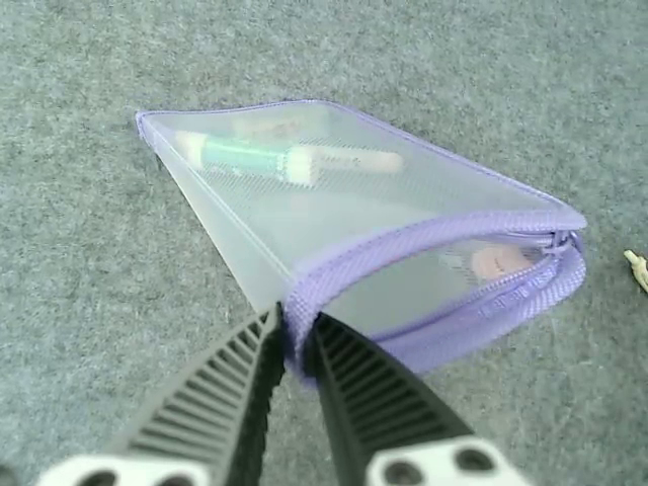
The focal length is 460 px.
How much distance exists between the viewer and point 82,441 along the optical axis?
0.254 m

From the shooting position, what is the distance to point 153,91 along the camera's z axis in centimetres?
29.3

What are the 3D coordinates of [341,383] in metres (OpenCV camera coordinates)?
(0.004, 0.030, 0.099)

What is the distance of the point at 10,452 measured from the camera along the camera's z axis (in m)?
0.246

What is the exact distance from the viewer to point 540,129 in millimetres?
354

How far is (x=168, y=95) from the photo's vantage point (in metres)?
0.295

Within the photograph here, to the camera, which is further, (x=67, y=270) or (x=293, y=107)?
(x=293, y=107)

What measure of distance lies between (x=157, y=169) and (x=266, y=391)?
218mm

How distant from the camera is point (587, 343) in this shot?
1.098 ft

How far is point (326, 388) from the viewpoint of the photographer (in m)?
0.103

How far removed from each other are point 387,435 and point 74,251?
0.804 feet

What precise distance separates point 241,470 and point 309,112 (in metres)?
0.259

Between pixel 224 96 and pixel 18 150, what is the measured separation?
126mm

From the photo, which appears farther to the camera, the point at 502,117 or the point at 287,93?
the point at 502,117

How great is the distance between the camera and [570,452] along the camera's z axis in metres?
0.319

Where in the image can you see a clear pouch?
(344, 204)

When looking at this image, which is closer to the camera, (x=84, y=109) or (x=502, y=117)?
(x=84, y=109)

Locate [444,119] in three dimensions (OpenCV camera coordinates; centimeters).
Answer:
(9.0, -9.1, 33.7)
